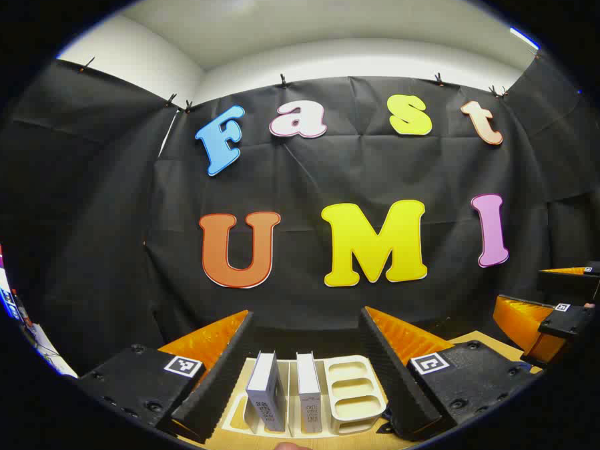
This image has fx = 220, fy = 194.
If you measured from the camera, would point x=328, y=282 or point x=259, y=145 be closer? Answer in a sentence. I'd say point x=328, y=282.
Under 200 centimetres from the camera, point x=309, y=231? yes
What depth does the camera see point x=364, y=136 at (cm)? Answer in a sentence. I'd say 65.9 centimetres.
